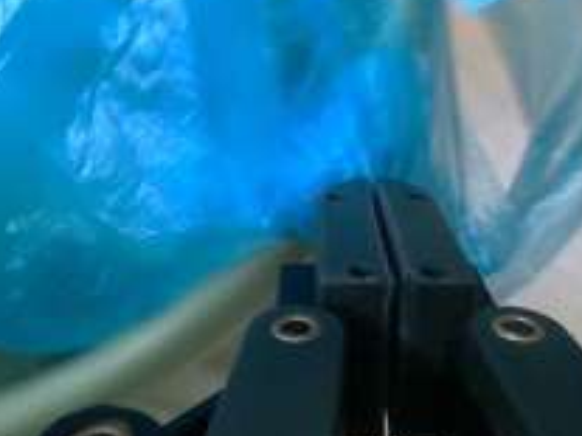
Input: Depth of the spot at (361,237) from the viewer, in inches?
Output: Looks like 3.6 in.
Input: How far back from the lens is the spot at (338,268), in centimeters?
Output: The spot at (338,268) sits about 8.2 cm away.
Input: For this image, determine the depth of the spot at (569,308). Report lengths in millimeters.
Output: The camera is 273 mm from the spot at (569,308).
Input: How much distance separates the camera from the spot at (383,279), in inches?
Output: Roughly 3.1 in from the viewpoint.
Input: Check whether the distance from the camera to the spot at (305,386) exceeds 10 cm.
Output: no
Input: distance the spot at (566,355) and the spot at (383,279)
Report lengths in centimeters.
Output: About 2.4 cm.
